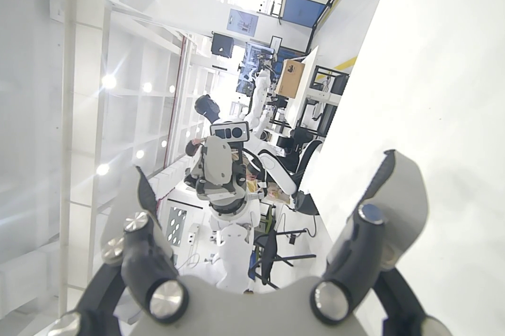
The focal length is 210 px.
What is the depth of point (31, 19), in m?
2.752
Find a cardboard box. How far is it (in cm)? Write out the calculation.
Position in the image: (292, 71)
Edges: (286, 96), (294, 60)
Size in pixels = sqrt((294 - 286)**2 + (96 - 60)**2) = 37 px
Physical size ~ 29.9 cm
Depth = focal length * physical size / size in pixels = 210 * 29.9 / 37 = 169.7 cm
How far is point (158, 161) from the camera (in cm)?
545.8
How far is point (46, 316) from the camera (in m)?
3.805
